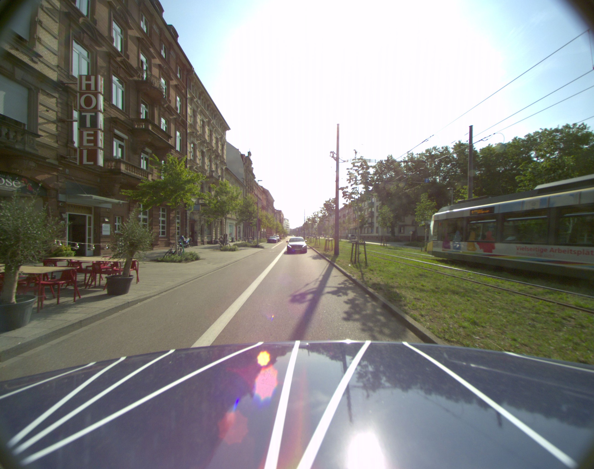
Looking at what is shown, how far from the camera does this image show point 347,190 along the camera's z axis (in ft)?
34.6

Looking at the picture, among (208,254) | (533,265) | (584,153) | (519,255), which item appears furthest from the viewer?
(584,153)

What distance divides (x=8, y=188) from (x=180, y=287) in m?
8.79

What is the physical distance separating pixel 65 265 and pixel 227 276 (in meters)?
4.62

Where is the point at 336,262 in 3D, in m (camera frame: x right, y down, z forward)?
(2.20, 1.43, 11.83)

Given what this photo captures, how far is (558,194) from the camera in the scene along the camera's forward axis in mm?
7001

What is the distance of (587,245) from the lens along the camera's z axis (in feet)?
24.2

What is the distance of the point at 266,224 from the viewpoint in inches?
1627

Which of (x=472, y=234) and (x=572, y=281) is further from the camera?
(x=472, y=234)

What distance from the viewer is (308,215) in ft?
165

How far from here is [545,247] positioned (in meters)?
7.16

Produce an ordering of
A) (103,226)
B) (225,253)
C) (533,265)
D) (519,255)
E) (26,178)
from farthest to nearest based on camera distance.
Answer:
(225,253), (103,226), (26,178), (519,255), (533,265)

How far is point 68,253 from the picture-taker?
385 centimetres

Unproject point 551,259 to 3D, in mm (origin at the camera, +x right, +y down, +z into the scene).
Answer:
(8435, 753, 6933)

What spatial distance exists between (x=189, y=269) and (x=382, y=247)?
78.1ft

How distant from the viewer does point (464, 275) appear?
28.9ft

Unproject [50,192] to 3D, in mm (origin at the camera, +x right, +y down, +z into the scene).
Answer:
(-11639, -2110, 9821)

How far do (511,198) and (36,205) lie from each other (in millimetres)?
21119

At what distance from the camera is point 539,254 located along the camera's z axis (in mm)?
7287

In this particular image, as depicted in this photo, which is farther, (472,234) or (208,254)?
(208,254)

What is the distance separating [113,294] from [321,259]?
10.9 meters

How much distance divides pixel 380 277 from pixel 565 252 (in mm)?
5566

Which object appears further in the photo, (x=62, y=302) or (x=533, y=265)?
(x=533, y=265)
